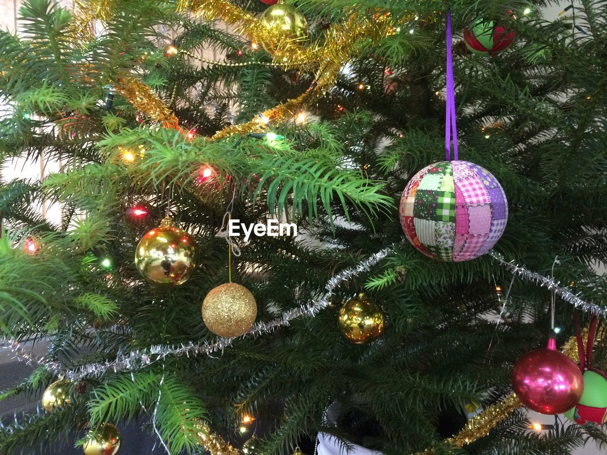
[INFO] the patchwork fabric ball ornament at x=452, y=195 width estimate: 9.1 centimetres
[INFO] breadth of the pink shiny bauble at x=547, y=380: 6.6 centimetres
[INFO] size winner the patchwork fabric ball ornament at x=452, y=195 or the ornament hanging loop at x=450, y=100: The patchwork fabric ball ornament
[INFO] sensor-to-pink shiny bauble at x=547, y=380 distance: 48.7 centimetres
[INFO] width of the ornament hanging loop at x=450, y=100 in scene: 0.8 centimetres
[INFO] the patchwork fabric ball ornament at x=452, y=195 distance from viewpoint: 40.9 centimetres
[INFO] depth to the ornament hanging loop at x=450, y=100: 44.6 centimetres
